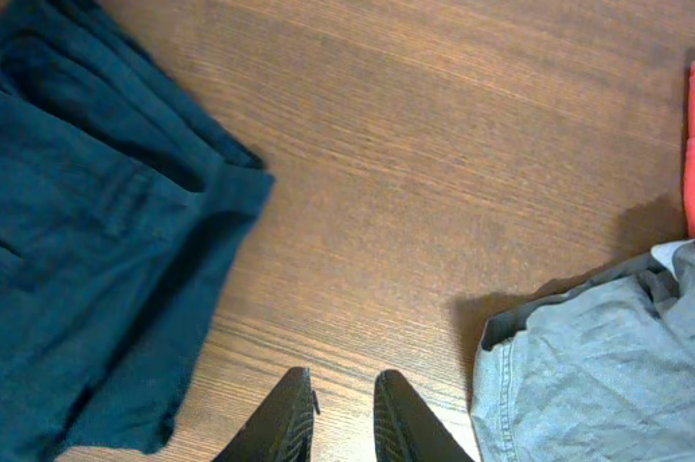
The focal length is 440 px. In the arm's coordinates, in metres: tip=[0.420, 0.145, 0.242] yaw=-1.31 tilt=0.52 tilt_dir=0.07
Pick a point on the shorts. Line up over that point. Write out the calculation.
Shorts: pixel (50, 246)
Spot straight below the gripper: (308, 300)
Error right in the image ~ -0.195 m
Error up in the image ~ 0.040 m
Image right, in the arm's axes = (cos(yaw), sin(yaw)) = (cos(-1.31), sin(-1.31)) = (0.258, -0.966)
Image up, in the arm's axes = (-sin(yaw), cos(yaw)) = (0.966, 0.258)
Move = error right * image right + error up * image up = -0.195 * (0.258, -0.966) + 0.040 * (0.966, 0.258) = (-0.012, 0.199) m
New position = tip + move = (0.420, 0.145) + (-0.012, 0.199) = (0.408, 0.344) m
Length of the move = sqrt((-0.012)**2 + 0.199**2) = 0.199 m
Already lined up (within 0.02 m)? 0.199 >= 0.02, so no
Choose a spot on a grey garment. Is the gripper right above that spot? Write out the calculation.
Grey garment: pixel (615, 367)
Spot straight below the gripper: (308, 300)
Error right in the image ~ 0.254 m
Error up in the image ~ -0.054 m
Image right, in the arm's axes = (cos(yaw), sin(yaw)) = (cos(-1.31), sin(-1.31)) = (0.258, -0.966)
Image up, in the arm's axes = (-sin(yaw), cos(yaw)) = (0.966, 0.258)
Move = error right * image right + error up * image up = 0.254 * (0.258, -0.966) + (-0.054) * (0.966, 0.258) = (0.013, -0.259) m
New position = tip + move = (0.420, 0.145) + (0.013, -0.259) = (0.433, -0.114) m
Length of the move = sqrt(0.013**2 + (-0.259)**2) = 0.259 m
Lined up (within 0.02 m)? 0.259 >= 0.02, so no
